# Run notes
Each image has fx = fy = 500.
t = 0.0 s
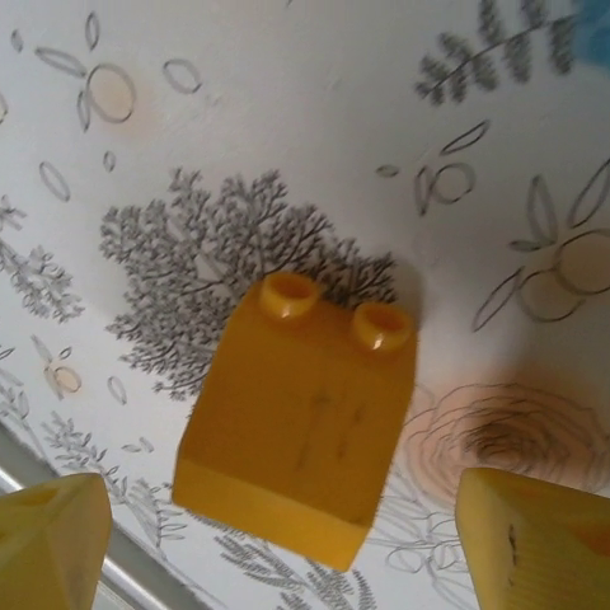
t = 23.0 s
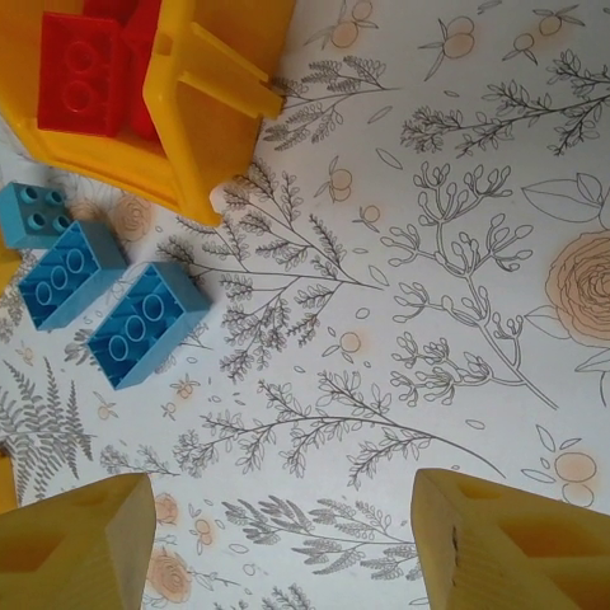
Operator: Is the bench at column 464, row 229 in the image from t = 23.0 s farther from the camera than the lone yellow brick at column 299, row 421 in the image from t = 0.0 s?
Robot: Yes.
